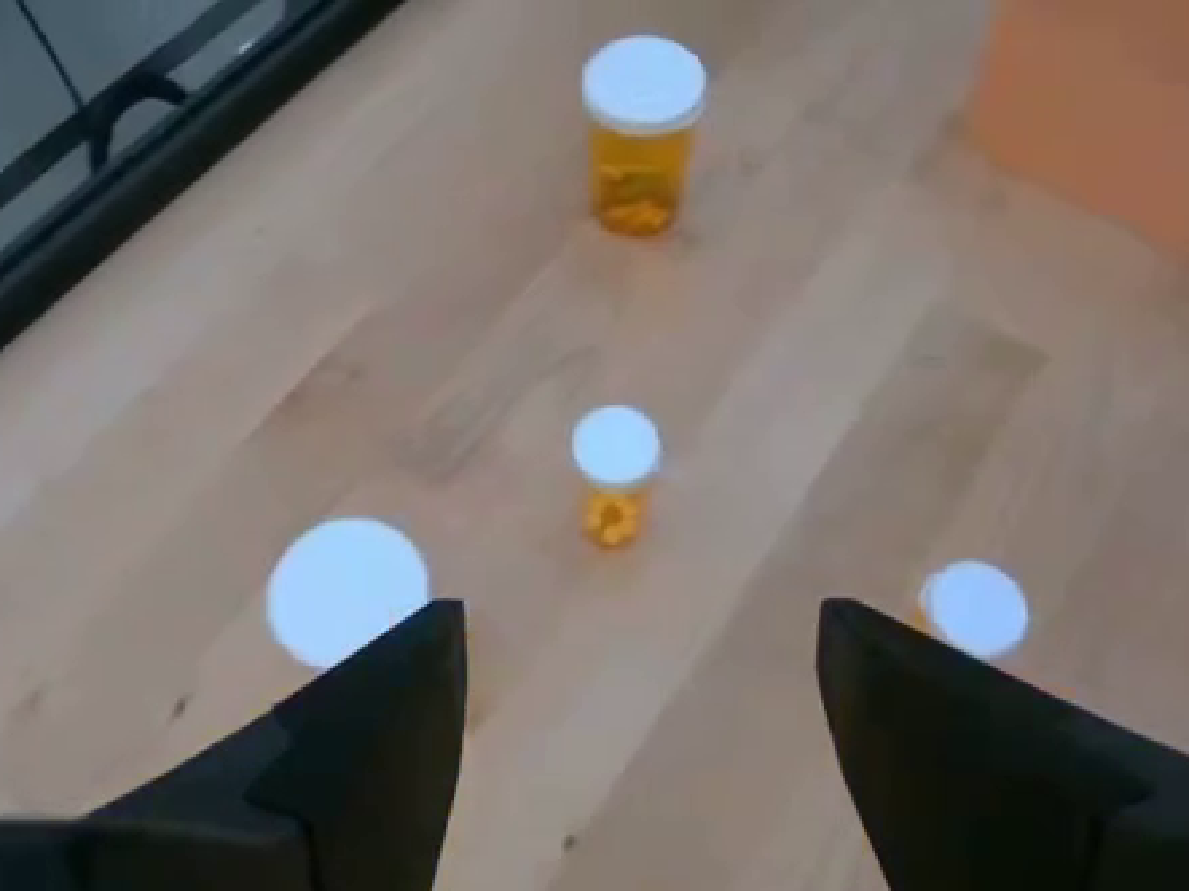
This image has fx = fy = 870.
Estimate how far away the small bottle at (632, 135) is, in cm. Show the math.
Physical span ≈ 3.8 cm
Opposite edges: (591, 135), (693, 135)
Span in pixels = 693 − 591 = 102 px
Distance = focal length × physical span / span in pixels = 870 × 3.8 / 102 = 32.4 cm
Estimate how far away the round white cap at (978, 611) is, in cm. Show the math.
Physical span ≈ 2.7 cm
Opposite edges: (939, 572), (1013, 646)
Span in pixels = √((1013 − 939)² + (646 − 572)²) = 105 px
Distance = focal length × physical span / span in pixels = 870 × 2.7 / 105 = 22.4 cm
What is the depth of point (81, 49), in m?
1.618
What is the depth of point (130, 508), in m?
0.323
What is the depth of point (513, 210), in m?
0.375
